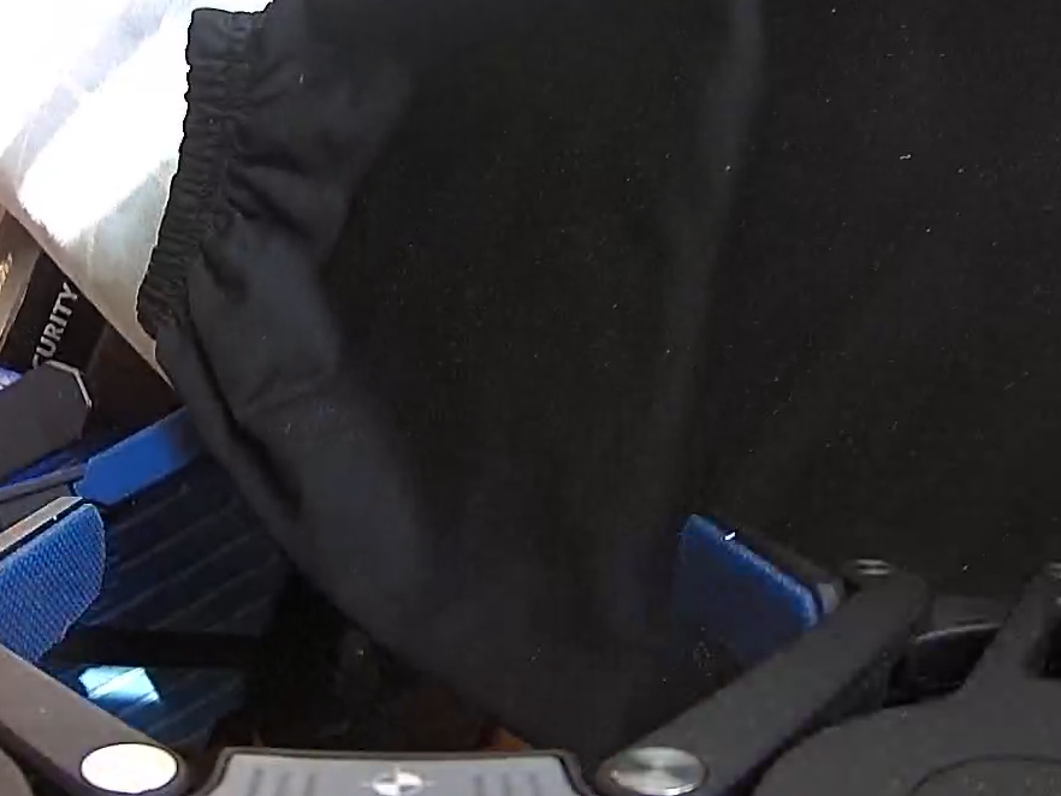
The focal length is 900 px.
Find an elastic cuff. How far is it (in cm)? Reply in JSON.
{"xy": [217, 39], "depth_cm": 27.7}
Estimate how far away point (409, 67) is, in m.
0.260
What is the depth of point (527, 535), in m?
0.204
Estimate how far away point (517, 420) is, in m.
0.217
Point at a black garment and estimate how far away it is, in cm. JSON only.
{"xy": [944, 218], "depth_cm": 15.0}
